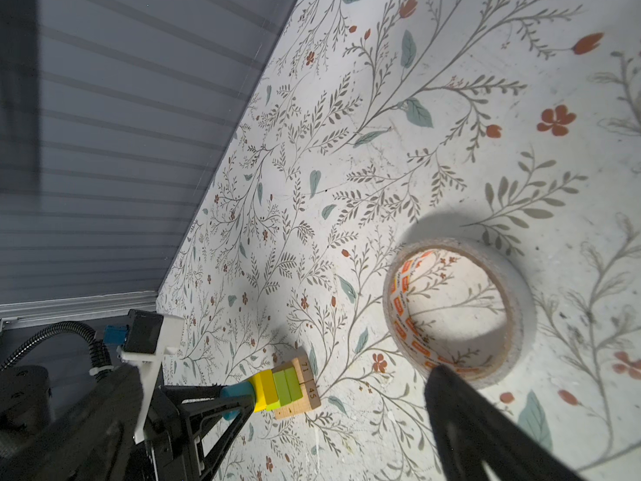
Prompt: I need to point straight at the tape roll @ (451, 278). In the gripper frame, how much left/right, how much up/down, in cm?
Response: Right 12.5 cm / down 4.9 cm.

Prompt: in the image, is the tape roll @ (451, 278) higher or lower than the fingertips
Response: Higher.

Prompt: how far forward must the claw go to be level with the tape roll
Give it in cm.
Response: 10.8 cm.

